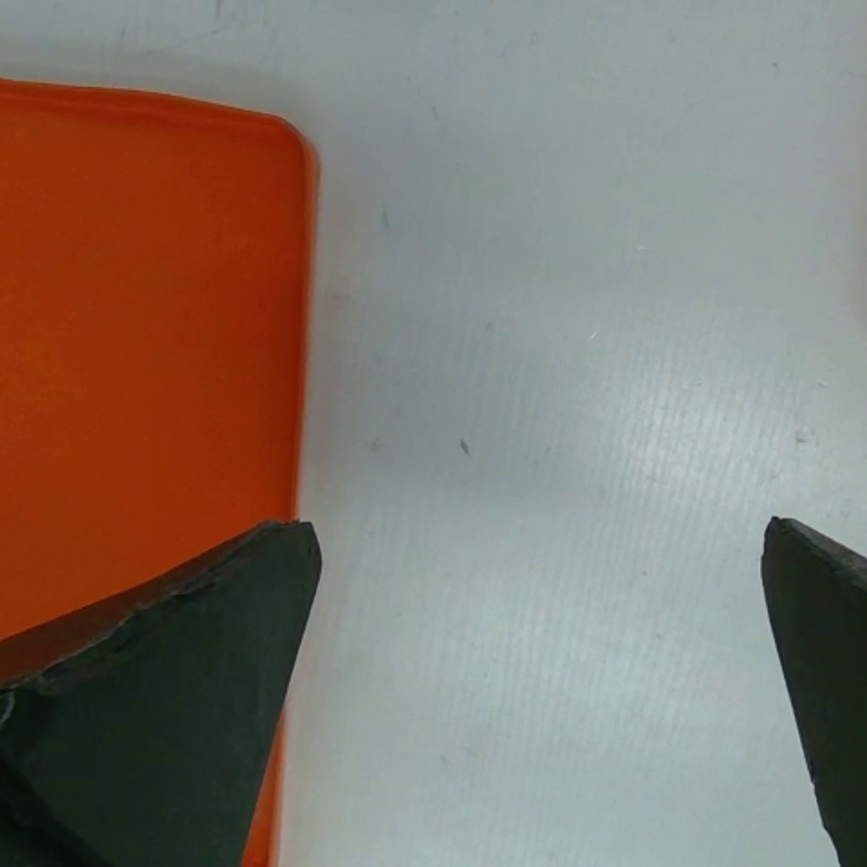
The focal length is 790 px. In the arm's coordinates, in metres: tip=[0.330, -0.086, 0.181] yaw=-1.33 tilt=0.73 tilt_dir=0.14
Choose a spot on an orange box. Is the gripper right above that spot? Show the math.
Orange box: pixel (38, 239)
Where the gripper would land: (502, 427)
Error right in the image ≈ -0.168 m
Error up in the image ≈ 0.070 m
Image right, in the arm's axes = (cos(yaw), sin(yaw)) = (cos(-1.33), sin(-1.33)) = (0.238, -0.971)
Image up, in the arm's axes = (-sin(yaw), cos(yaw)) = (0.971, 0.238)
Move = error right * image right + error up * image up = -0.168 * (0.238, -0.971) + 0.070 * (0.971, 0.238) = (0.028, 0.180) m
Target = tip + move = (0.330, -0.086) + (0.028, 0.180) = (0.358, 0.094) m
Distance to move = sqrt(0.028^2 + 0.180^2) = 0.182 m
Lined up (within 0.02 m)? 0.182 >= 0.02, so no
